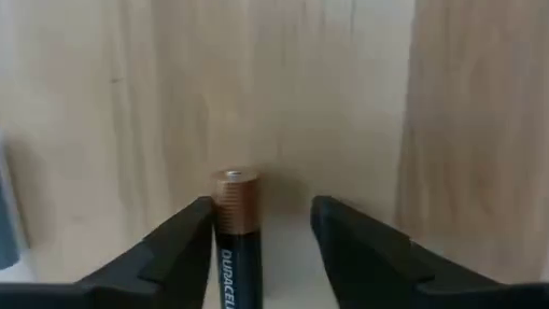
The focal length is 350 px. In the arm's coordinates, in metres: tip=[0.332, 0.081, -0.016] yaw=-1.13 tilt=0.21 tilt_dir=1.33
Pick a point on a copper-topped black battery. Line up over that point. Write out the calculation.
Copper-topped black battery: at (237, 249)
Where the gripper would land: (271, 213)
Error right in the picture ≈ -0.008 m
Error up in the picture ≈ -0.004 m
Picture right, in the arm's axes = (cos(yaw), sin(yaw)) = (cos(-1.13), sin(-1.13)) = (0.427, -0.904)
Picture up, in the arm's axes = (-sin(yaw), cos(yaw)) = (0.904, 0.427)
Move = error right × picture right + error up × picture up = -0.008 × (0.427, -0.904) + (-0.004) × (0.904, 0.427) = (-0.007, 0.006) m
New position = tip + move = (0.332, 0.081) + (-0.007, 0.006) = (0.325, 0.087) m
Length of the move = √((-0.007)² + 0.006²) = 0.009 m
Lined up before the move (within 0.02 m)? 0.009 < 0.02, so yes
